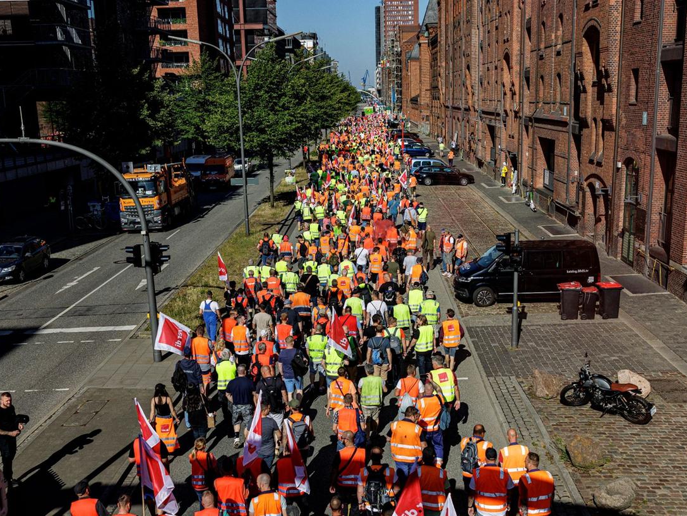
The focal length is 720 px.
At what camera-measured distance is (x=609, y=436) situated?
13.1m

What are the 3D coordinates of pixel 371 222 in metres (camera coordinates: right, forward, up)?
(1.04, 26.69, 1.30)

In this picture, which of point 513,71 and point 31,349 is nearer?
point 31,349

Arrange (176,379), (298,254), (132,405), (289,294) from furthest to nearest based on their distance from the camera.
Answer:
1. (298,254)
2. (289,294)
3. (132,405)
4. (176,379)

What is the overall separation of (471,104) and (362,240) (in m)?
46.6

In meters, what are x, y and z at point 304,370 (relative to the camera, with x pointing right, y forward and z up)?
(-0.74, 13.48, -2.11)

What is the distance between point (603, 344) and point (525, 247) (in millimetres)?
4457

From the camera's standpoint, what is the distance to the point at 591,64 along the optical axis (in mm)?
31238

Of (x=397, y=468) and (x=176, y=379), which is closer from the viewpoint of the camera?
(x=397, y=468)

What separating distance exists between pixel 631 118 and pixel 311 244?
41.5ft

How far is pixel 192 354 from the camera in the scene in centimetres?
1416

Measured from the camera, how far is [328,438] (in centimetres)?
1329

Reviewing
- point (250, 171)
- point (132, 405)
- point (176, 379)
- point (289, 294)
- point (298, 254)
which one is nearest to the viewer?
point (176, 379)

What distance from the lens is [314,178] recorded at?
41.4m

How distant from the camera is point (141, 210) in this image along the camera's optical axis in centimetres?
1732

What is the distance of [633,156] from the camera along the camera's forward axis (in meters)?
26.0

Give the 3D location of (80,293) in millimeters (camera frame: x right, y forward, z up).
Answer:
(-9397, 25671, -1253)

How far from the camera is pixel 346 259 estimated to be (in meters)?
20.1

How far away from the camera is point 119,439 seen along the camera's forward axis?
13.6 metres

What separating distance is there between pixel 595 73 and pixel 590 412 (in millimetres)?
20524

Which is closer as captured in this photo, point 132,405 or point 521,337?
point 132,405

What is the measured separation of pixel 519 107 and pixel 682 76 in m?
24.0

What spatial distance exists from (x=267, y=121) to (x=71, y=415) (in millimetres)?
27147
